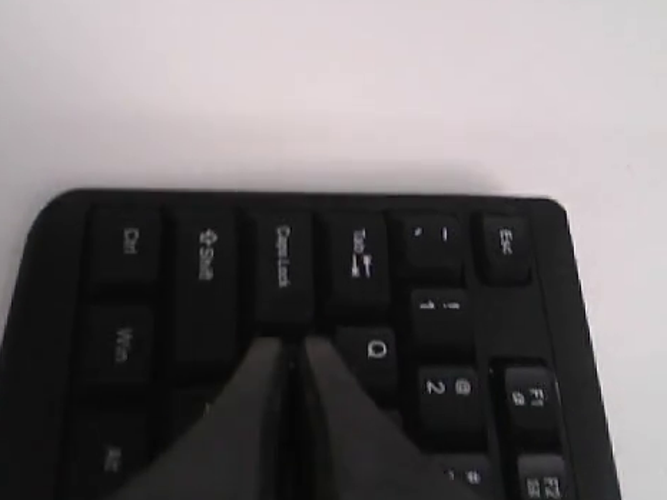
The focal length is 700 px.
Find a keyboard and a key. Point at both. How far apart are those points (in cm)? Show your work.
Keyboard: pixel (447, 300), depth ≈ 17.1 cm
Key: pixel (285, 284), depth ≈ 16.9 cm
Offset across the image ≈ 3.9 cm
Depth offset = 17.1 - 16.9 = 0.2 cm
Total distance = sqrt(offset across the image^2 + depth offset^2) = sqrt(3.9^2 + 0.2^2) = 3.9 cm
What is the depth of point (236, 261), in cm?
17.0
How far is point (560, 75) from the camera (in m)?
0.23
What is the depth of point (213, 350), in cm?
16.1
